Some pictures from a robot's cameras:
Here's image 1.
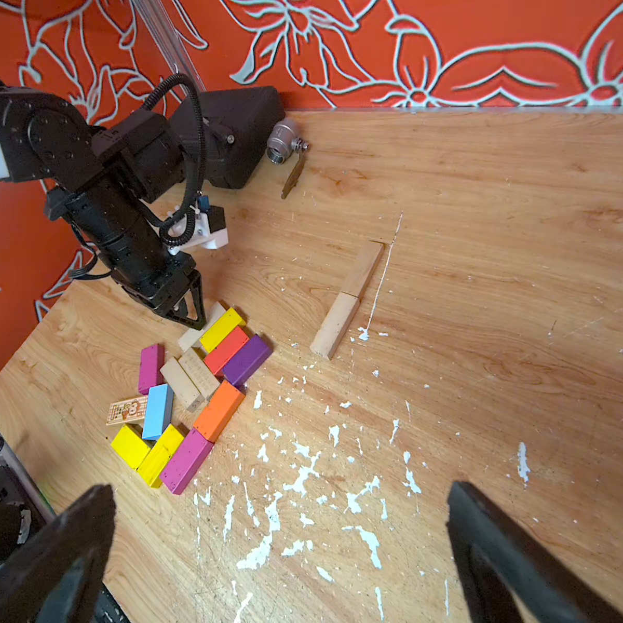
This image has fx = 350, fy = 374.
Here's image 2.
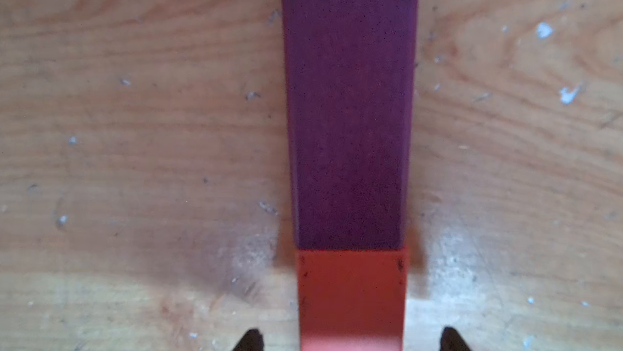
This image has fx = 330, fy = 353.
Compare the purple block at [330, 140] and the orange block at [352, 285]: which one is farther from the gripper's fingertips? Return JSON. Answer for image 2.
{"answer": "purple block"}
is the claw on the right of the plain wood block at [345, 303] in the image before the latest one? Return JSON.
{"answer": false}
